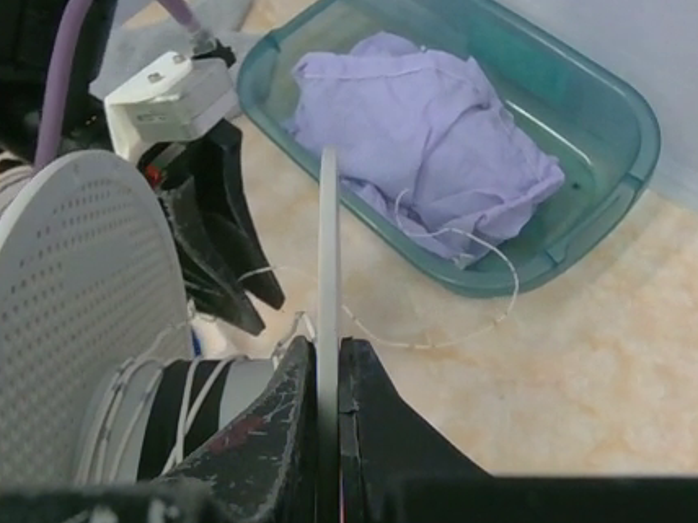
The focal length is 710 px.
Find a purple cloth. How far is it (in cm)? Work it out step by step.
Position in the image: (402, 108)
Opposite edges: (362, 196), (480, 68)
Apparent size = sqrt((480 - 362)**2 + (196 - 68)**2) = 174 px
Physical size ~ 16.1 cm
Depth = focal length * physical size / apparent size = 710 * 16.1 / 174 = 65.7 cm
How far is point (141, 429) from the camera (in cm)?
17.1
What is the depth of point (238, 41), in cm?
80.4
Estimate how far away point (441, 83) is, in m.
0.61
